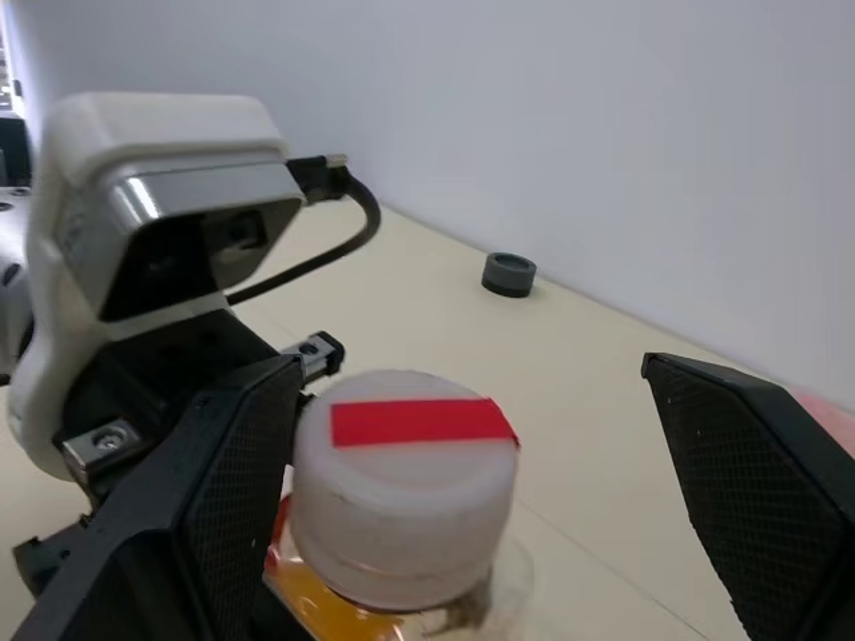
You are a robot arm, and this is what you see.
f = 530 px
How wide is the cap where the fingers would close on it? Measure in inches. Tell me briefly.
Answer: 1.6 inches or so.
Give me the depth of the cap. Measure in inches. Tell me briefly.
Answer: Looks like 3.4 inches.
